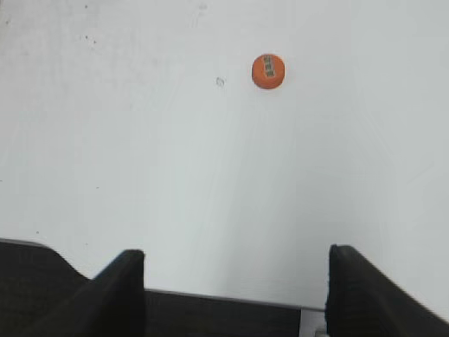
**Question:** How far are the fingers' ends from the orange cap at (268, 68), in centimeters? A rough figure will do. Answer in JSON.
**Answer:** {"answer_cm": 28}

